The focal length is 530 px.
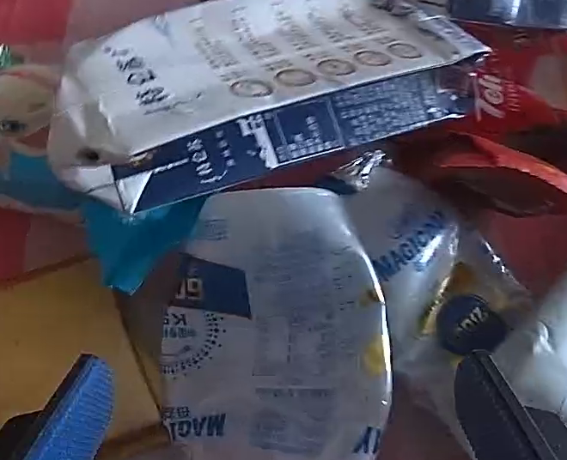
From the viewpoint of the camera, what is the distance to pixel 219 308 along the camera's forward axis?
0.133m

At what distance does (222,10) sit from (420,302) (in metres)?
0.106

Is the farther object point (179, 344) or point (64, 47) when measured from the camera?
point (64, 47)

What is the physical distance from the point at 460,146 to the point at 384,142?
25 millimetres

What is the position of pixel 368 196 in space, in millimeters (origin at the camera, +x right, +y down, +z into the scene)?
(25, -10, 156)

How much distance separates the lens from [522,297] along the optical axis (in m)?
0.153

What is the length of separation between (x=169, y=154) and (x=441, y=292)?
88 millimetres

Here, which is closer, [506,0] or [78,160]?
[78,160]

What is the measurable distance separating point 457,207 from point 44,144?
0.129m

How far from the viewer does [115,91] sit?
4.98 inches

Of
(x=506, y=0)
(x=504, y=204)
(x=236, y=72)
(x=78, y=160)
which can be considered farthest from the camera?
(x=506, y=0)

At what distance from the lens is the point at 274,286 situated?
13.0 cm

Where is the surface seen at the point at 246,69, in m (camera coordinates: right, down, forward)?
(-0.010, -0.045, 0.142)

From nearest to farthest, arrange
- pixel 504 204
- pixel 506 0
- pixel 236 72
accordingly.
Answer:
pixel 236 72
pixel 504 204
pixel 506 0

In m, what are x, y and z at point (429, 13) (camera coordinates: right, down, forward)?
(0.053, -0.080, 0.178)

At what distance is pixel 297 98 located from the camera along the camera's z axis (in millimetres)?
134

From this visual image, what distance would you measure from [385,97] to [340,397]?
0.087m

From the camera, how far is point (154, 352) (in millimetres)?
149

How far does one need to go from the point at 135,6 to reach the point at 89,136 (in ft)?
0.416

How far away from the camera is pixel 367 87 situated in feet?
0.483

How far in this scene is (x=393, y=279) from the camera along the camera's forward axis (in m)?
0.145

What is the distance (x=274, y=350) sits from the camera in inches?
5.05
